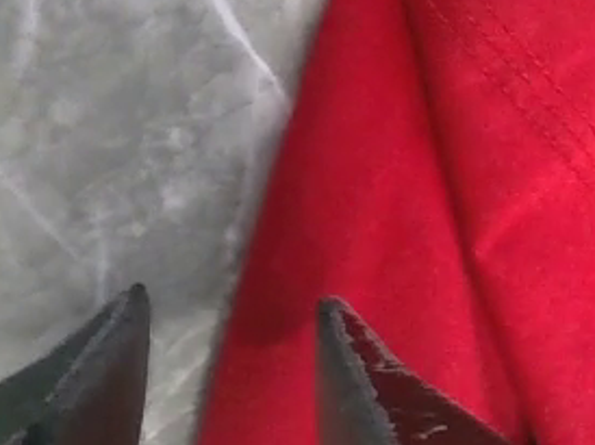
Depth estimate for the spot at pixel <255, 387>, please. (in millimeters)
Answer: about 161mm
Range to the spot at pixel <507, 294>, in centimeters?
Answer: about 18.1cm
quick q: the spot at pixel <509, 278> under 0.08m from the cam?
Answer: no
